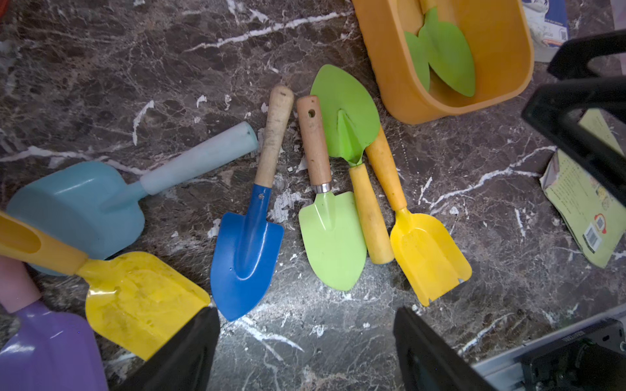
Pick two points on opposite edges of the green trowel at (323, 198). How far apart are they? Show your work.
Real size ≈ 19.0 cm
Edges: (299, 98), (346, 290)
Size in the image = √((346 − 299)² + (290 − 98)²) = 198 px
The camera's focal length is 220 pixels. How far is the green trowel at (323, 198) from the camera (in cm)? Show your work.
Distance = focal length × real size ÷ size in the image = 220 × 19.0 ÷ 198 = 21.1 cm
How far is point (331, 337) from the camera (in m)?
0.234
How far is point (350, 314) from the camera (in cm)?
24.1
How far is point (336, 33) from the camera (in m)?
0.255
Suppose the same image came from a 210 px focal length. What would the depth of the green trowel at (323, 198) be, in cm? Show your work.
Distance = focal length × real size ÷ size in the image = 210 × 19.0 ÷ 198 = 20.2 cm
